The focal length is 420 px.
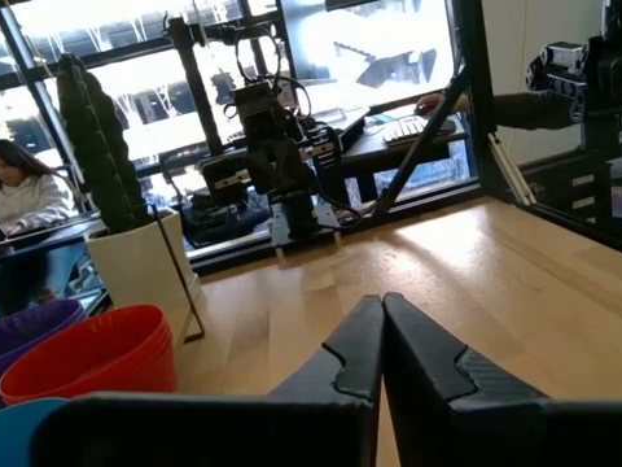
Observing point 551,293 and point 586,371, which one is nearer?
point 586,371

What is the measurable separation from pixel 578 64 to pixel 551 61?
3.79 inches

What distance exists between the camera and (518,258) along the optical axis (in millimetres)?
527

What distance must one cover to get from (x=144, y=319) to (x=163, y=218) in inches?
9.58

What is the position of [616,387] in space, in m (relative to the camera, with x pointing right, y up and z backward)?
(0.229, -0.116, -0.294)

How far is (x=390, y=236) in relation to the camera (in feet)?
2.377

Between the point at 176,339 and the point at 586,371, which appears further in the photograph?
the point at 176,339

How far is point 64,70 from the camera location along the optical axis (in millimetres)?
548

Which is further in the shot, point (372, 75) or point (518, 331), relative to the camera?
point (372, 75)

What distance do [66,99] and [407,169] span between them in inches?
21.63

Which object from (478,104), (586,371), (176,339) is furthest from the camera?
(478,104)

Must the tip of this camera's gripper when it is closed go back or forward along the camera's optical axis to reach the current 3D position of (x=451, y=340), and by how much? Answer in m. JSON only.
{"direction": "back", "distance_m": 0.035}

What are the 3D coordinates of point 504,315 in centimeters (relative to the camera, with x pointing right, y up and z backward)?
(20.2, -8.6, -42.0)

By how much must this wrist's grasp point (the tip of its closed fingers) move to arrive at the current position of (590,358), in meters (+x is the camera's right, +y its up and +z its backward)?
(0.215, -0.084, -0.221)

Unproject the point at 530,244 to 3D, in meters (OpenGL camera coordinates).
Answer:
(0.303, -0.015, -0.554)

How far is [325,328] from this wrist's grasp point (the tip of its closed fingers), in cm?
39.7

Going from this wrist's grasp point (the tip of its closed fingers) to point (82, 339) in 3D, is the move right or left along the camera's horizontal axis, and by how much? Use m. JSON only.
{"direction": "left", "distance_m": 0.224}

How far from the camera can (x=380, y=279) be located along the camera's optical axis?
58.0 centimetres

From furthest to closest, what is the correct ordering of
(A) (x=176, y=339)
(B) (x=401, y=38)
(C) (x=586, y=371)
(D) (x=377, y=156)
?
(B) (x=401, y=38) > (D) (x=377, y=156) > (A) (x=176, y=339) > (C) (x=586, y=371)

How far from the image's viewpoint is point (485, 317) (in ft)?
1.402

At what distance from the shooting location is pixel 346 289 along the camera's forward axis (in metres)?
0.577

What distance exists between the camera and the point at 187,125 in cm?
340.6

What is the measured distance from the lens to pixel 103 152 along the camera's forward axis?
581mm

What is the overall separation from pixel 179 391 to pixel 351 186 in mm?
913

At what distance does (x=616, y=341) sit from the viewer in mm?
338

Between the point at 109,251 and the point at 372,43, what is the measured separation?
3107 mm

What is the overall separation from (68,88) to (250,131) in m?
0.231
